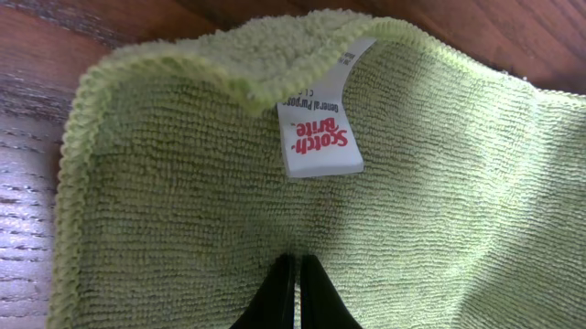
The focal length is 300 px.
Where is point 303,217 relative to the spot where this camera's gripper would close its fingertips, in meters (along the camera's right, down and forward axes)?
(0.004, -0.018, -0.006)

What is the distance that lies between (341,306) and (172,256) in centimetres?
4.3

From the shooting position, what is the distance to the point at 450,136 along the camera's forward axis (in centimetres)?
10.9

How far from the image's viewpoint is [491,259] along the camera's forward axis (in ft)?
0.446

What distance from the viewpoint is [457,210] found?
0.389 feet

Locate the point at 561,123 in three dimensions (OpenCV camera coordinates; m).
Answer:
(0.120, -0.019, 0.132)

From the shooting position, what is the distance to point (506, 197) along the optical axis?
13.2cm

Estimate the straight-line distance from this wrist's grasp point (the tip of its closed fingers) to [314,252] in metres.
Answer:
0.009

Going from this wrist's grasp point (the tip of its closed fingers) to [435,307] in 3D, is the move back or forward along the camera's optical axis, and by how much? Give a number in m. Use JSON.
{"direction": "forward", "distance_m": 0.031}

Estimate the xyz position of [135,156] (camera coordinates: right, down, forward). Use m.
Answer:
(-0.036, -0.002, 0.066)

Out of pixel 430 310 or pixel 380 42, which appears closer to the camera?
pixel 380 42

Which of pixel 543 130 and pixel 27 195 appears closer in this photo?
pixel 27 195

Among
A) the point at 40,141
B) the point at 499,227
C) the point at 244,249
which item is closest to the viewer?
the point at 40,141

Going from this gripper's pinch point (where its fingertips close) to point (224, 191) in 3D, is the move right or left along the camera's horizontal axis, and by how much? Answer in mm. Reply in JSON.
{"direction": "left", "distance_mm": 17}

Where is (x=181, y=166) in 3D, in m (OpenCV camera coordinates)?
(-0.027, 0.000, 0.071)

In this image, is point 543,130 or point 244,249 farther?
point 543,130

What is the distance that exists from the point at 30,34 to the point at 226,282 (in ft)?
0.231

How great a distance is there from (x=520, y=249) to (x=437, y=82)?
97 millimetres

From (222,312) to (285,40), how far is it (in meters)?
0.074

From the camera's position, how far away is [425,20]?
0.093m

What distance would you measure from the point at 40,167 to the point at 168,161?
0.025 metres

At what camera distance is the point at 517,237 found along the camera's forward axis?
13.8cm

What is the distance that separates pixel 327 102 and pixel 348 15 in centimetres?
2.2

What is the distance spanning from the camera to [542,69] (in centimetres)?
12.6

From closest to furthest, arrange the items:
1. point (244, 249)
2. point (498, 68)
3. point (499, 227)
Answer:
point (244, 249), point (498, 68), point (499, 227)

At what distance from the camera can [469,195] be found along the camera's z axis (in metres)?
0.120

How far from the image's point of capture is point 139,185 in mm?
68
